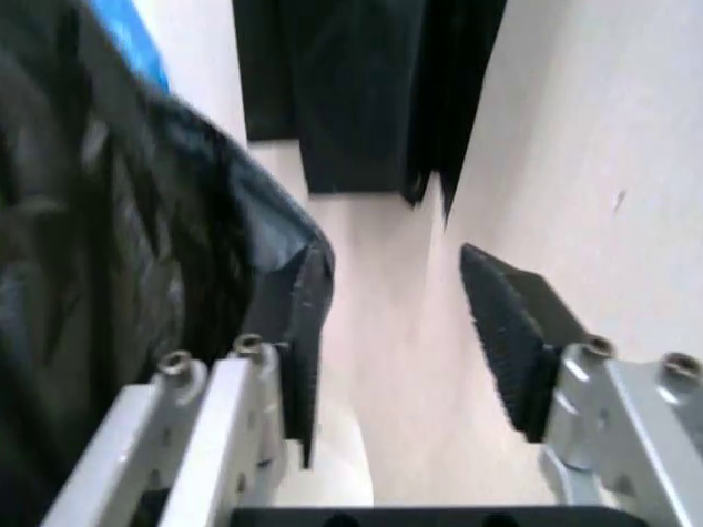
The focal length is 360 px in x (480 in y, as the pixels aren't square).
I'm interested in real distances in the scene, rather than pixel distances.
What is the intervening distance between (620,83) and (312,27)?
0.641ft

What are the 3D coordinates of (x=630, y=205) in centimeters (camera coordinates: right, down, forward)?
(16.4, -2.5, 21.1)

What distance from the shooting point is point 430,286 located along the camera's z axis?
1.072ft

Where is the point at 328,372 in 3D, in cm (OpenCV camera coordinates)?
(-3.0, 10.6, 46.6)

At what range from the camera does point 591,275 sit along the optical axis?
0.765 feet

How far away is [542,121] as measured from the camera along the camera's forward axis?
0.768 ft

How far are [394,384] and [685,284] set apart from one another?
251mm

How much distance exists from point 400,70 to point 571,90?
0.11m

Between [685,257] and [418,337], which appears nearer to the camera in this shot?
[685,257]

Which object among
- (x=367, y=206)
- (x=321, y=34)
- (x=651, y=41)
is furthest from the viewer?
(x=367, y=206)

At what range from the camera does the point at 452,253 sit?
30.5 cm

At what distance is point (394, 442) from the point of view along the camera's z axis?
1.339 feet

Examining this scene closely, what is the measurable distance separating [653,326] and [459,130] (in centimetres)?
14.7

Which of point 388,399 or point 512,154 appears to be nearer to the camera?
point 512,154

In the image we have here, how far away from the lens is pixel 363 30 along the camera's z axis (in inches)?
9.90

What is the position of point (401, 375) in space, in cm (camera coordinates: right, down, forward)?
(5.2, 8.8, 37.7)

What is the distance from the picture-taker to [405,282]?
0.35 metres

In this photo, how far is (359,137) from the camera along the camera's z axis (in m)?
0.27

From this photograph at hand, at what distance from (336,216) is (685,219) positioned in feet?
0.92

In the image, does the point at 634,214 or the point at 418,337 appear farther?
the point at 418,337

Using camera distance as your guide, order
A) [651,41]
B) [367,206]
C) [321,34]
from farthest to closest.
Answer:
[367,206] → [321,34] → [651,41]

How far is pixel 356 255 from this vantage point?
0.39 metres

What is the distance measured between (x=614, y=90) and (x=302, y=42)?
201 millimetres
